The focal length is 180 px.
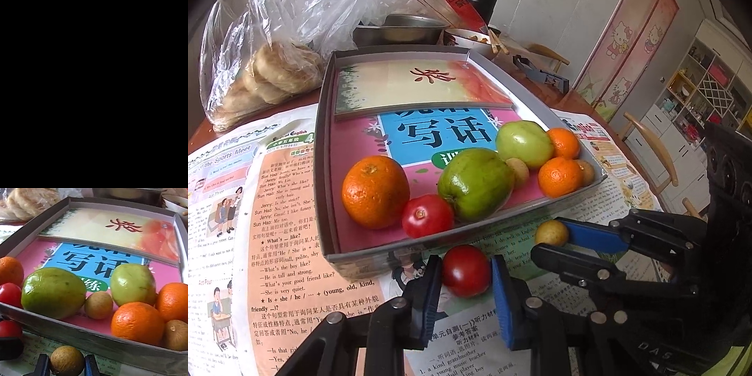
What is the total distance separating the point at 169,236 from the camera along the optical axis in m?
0.265

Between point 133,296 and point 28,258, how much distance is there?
15.2cm

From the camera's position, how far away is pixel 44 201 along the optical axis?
32.5cm

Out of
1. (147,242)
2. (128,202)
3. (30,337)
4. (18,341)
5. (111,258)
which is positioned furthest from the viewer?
(128,202)

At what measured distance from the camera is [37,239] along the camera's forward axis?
26.3 cm

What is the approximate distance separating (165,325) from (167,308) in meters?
0.013

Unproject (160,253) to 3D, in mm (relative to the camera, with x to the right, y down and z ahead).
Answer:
(87, -40, 224)

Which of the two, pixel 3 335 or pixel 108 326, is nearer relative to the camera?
pixel 3 335

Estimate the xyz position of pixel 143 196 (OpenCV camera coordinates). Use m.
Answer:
(0.106, -0.179, 0.332)

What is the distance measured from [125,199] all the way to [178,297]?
28.1cm

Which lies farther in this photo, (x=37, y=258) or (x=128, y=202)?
(x=128, y=202)

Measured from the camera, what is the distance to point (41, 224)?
0.277m

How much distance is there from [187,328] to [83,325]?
0.274 feet

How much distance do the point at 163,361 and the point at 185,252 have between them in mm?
171

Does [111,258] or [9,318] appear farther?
[111,258]

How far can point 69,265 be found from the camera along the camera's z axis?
0.210 meters

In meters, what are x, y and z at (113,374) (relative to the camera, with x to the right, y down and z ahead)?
(0.017, 0.069, 0.124)

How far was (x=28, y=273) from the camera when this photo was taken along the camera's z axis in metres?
0.202

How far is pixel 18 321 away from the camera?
0.135 m

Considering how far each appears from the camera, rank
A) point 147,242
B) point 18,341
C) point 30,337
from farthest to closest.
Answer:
1. point 147,242
2. point 30,337
3. point 18,341

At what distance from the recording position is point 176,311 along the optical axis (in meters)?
0.124

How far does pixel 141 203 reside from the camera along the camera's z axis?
345 mm
